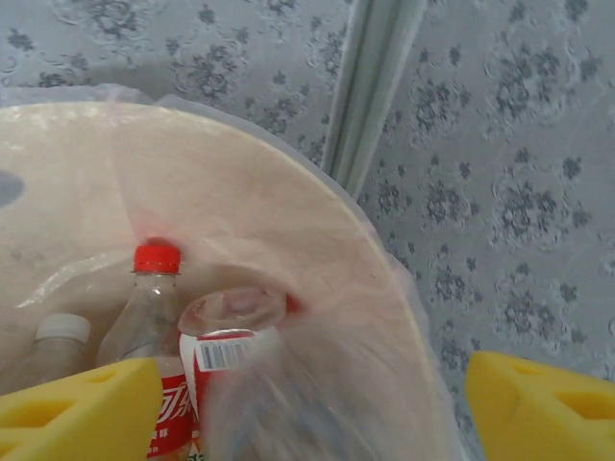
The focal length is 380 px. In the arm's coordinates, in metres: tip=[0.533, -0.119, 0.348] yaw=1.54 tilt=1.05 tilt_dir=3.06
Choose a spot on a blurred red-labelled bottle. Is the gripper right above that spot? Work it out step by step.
Blurred red-labelled bottle: at (240, 355)
Where the gripper would land: (290, 433)
Offset right in the image ≈ -0.029 m
Offset up in the image ≈ 0.038 m
Image right, in the arm's axes = (cos(yaw), sin(yaw)) = (cos(1.54), sin(1.54)) = (0.031, 1.000)
Image up, in the arm's axes = (-sin(yaw), cos(yaw)) = (-1.000, 0.031)
Move = offset right · image right + offset up · image up = -0.029 · (0.031, 1.000) + 0.038 · (-1.000, 0.031) = (-0.039, -0.028) m
New position = tip + move = (0.533, -0.119) + (-0.039, -0.028) = (0.494, -0.147) m
Distance to move = √((-0.039)² + (-0.028)²) = 0.048 m
Lined up (within 0.02 m)? 0.048 ≥ 0.02, so no
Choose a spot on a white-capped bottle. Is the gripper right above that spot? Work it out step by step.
White-capped bottle: at (60, 331)
Where the gripper would land: (290, 433)
Offset right in the image ≈ -0.162 m
Offset up in the image ≈ 0.068 m
Image right, in the arm's axes = (cos(yaw), sin(yaw)) = (cos(1.54), sin(1.54)) = (0.031, 1.000)
Image up, in the arm's axes = (-sin(yaw), cos(yaw)) = (-1.000, 0.031)
Move = offset right · image right + offset up · image up = -0.162 · (0.031, 1.000) + 0.068 · (-1.000, 0.031) = (-0.073, -0.160) m
New position = tip + move = (0.533, -0.119) + (-0.073, -0.160) = (0.460, -0.279) m
Distance to move = √((-0.073)² + (-0.160)²) = 0.176 m
Lined up (within 0.02 m)? 0.176 ≥ 0.02, so no
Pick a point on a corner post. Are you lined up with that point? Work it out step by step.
Corner post: at (370, 86)
Where the gripper would land: (290, 433)
Offset right in the image ≈ 0.069 m
Offset up in the image ≈ 0.287 m
Image right, in the arm's axes = (cos(yaw), sin(yaw)) = (cos(1.54), sin(1.54)) = (0.031, 1.000)
Image up, in the arm's axes = (-sin(yaw), cos(yaw)) = (-1.000, 0.031)
Move = offset right · image right + offset up · image up = 0.069 · (0.031, 1.000) + 0.287 · (-1.000, 0.031) = (-0.285, 0.078) m
New position = tip + move = (0.533, -0.119) + (-0.285, 0.078) = (0.248, -0.041) m
Distance to move = √((-0.285)² + 0.078²) = 0.295 m
Lined up (within 0.02 m)? 0.295 ≥ 0.02, so no
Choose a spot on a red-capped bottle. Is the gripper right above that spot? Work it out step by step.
Red-capped bottle: at (154, 288)
Where the gripper would land: (290, 433)
Offset right in the image ≈ -0.093 m
Offset up in the image ≈ 0.088 m
Image right, in the arm's axes = (cos(yaw), sin(yaw)) = (cos(1.54), sin(1.54)) = (0.031, 1.000)
Image up, in the arm's axes = (-sin(yaw), cos(yaw)) = (-1.000, 0.031)
Move = offset right · image right + offset up · image up = -0.093 · (0.031, 1.000) + 0.088 · (-1.000, 0.031) = (-0.091, -0.090) m
New position = tip + move = (0.533, -0.119) + (-0.091, -0.090) = (0.442, -0.209) m
Distance to move = √((-0.091)² + (-0.090)²) = 0.128 m
Lined up (within 0.02 m)? 0.128 ≥ 0.02, so no
